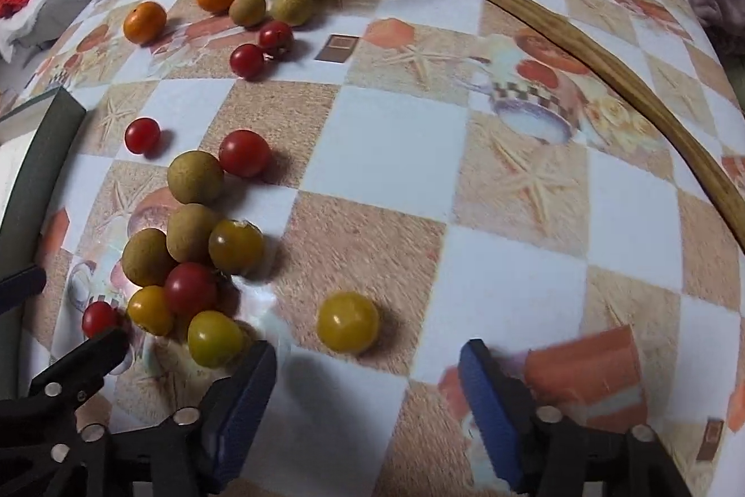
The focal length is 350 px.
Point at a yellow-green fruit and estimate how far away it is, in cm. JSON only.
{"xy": [194, 174], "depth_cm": 13.1}
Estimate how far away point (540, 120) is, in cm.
15.1
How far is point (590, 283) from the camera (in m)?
0.128
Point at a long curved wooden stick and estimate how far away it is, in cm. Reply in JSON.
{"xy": [546, 22], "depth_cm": 16.1}
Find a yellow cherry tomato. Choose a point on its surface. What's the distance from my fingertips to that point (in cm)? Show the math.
Where the fingertips would meet: at (369, 354), depth ≈ 12.9 cm
Yellow cherry tomato: at (348, 317), depth ≈ 11.4 cm
Ahead = object depth - fingertip depth = 11.4 - 12.9 = -1.5 cm
Right of the fingertips ≈ -0.7 cm
Down from the fingertips ≈ -1.7 cm
Total distance = sqrt(ahead^2 + right^2 + down^2) = sqrt((-1.5)^2 + (-0.7)^2 + (-1.7)^2) = 2.4 cm
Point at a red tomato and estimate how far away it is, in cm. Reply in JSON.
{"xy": [245, 154], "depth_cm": 13.6}
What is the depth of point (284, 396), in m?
0.126
